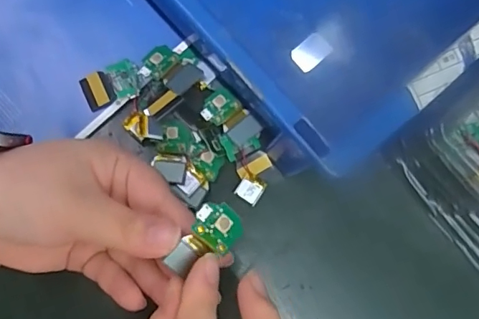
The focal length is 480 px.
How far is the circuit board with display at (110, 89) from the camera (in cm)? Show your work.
Endpoints: (83, 96), (139, 74)
Actual size ≈ 3.9 cm
Size in the image = √((139 - 83)² + (96 - 74)²) = 60 px
Distance = focal length · actual size / size in the image = 480 · 3.9 / 60 = 31.2 cm
